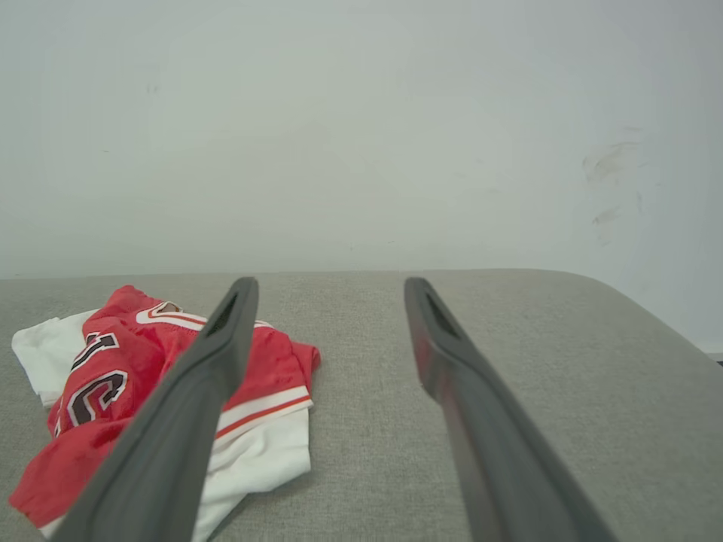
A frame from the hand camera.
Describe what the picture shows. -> Two dark gripper fingers reach over a grey surface with a crumpled red and white garment lying on the left, in front of a plain pale wall.
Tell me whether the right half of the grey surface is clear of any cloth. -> Yes, there is no cloth lying on the right half of the grey surface.
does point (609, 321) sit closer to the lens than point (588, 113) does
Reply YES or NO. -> YES
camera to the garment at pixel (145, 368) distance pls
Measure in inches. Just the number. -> 9.0
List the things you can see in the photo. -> A crumpled red and white garment with black lettering, a grey surface, a pale wall and two gripper fingers are in view.
